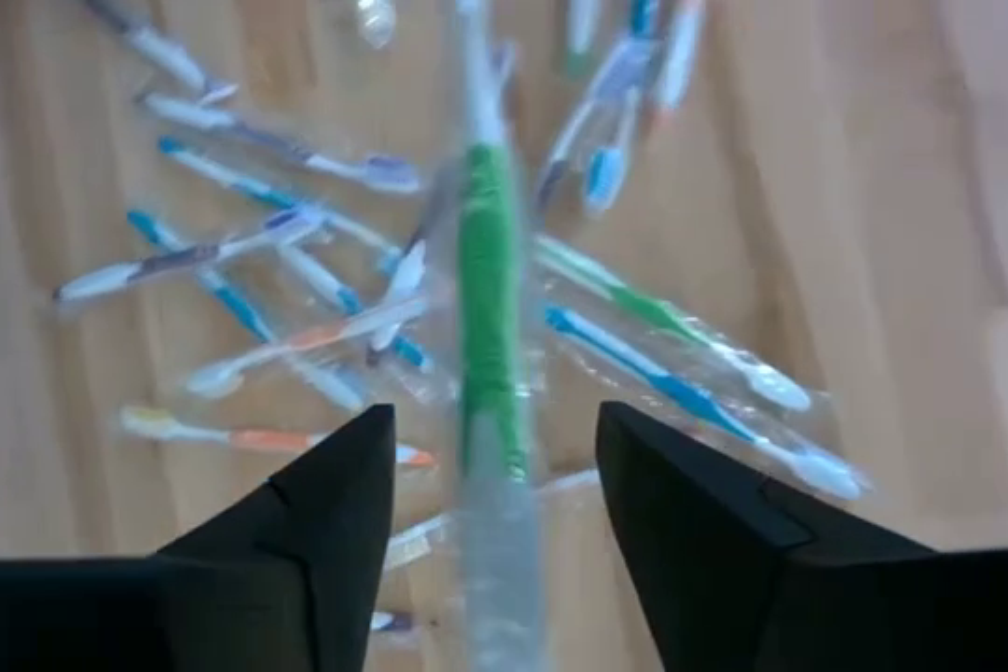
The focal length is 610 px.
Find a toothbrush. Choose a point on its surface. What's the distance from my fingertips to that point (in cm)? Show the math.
Where the fingertips would meet: pixel (511, 434), depth ≈ 10.9 cm
Toothbrush: pixel (560, 258), depth ≈ 31.9 cm
Ahead = object depth - fingertip depth = 31.9 - 10.9 = 21.0 cm
Right of the fingertips ≈ 4.7 cm
Down from the fingertips ≈ -5.7 cm
Straight-line distance = sqrt(ahead^2 + right^2 + down^2) = sqrt(21.0^2 + 4.7^2 + (-5.7)^2) = 22.3 cm
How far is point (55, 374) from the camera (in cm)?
37.1
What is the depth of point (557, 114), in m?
0.323
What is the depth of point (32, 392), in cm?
37.4
